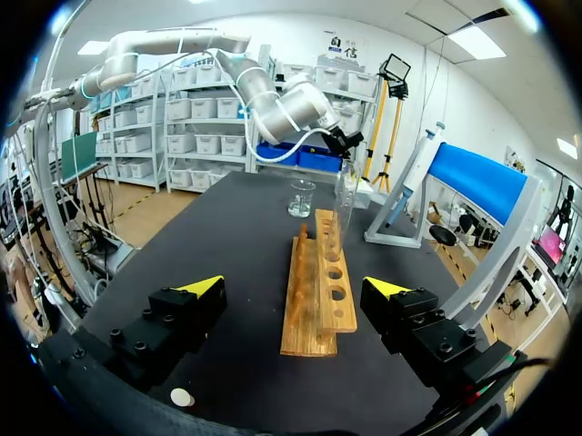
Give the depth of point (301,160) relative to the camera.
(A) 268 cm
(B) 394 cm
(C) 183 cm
(C)
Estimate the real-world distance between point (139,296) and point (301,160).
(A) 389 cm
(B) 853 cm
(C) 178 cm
(C)
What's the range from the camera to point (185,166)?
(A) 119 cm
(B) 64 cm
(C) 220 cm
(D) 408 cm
(C)
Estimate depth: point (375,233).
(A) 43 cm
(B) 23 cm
(A)
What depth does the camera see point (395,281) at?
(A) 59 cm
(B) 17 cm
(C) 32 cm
(C)
